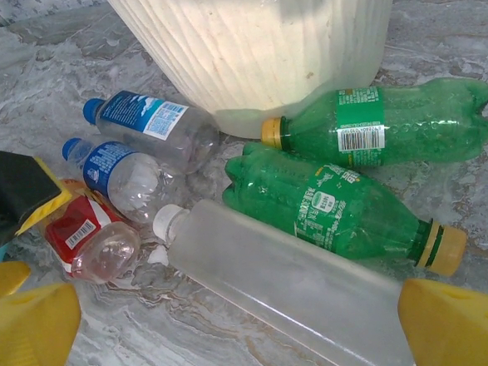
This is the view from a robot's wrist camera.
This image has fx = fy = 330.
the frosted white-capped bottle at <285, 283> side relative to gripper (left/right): right
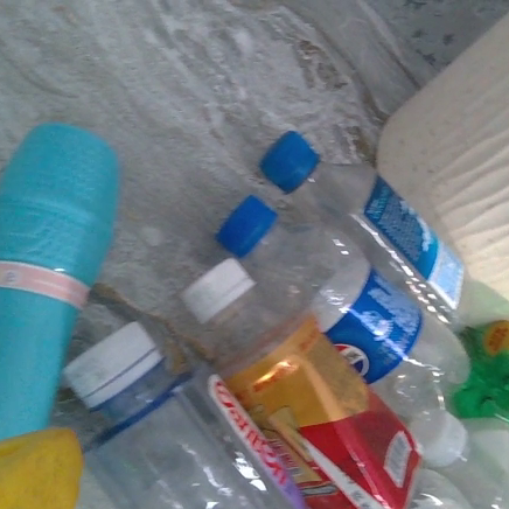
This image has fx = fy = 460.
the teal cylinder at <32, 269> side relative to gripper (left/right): left
